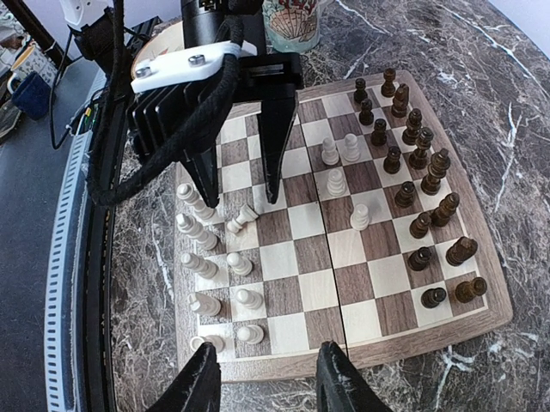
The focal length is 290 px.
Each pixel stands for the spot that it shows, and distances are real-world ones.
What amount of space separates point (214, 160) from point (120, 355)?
0.753ft

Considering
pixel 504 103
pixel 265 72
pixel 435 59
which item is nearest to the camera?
pixel 265 72

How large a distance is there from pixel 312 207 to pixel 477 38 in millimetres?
410

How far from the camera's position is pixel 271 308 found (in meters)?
0.23

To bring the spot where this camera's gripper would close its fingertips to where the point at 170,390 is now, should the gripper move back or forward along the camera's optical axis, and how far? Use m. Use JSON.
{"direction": "back", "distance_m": 0.031}

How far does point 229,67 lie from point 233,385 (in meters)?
0.25

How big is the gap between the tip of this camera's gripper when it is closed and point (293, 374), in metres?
0.13

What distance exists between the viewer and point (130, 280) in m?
0.30

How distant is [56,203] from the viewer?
14.89 inches

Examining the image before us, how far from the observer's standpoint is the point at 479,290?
0.16m

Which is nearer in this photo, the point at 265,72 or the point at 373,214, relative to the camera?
the point at 265,72

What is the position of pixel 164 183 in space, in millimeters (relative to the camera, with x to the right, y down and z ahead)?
(-124, -28, 341)

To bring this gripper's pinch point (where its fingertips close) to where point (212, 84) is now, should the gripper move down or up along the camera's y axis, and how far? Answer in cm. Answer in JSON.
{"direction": "up", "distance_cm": 9.9}

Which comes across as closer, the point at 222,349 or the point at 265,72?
the point at 265,72

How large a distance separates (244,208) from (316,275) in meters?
0.08

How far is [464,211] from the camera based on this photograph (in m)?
0.22

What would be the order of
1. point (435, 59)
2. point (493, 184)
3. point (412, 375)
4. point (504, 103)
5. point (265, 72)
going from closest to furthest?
point (265, 72), point (412, 375), point (493, 184), point (504, 103), point (435, 59)

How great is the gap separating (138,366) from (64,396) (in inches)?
5.23

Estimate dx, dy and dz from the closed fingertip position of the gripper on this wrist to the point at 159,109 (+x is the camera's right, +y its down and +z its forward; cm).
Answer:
(-3.7, -8.6, 0.0)

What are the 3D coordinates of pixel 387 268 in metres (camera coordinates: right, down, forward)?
(0.096, 0.049, 0.218)

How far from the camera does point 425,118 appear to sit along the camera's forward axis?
26.4cm

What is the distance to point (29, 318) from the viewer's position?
304 millimetres

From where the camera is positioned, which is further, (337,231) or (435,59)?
(435,59)

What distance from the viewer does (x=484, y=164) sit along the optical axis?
256 mm

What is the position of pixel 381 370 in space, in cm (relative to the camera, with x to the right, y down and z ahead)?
(9.6, 13.6, 20.7)

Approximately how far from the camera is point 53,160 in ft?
1.41

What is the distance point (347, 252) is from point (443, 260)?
0.08m
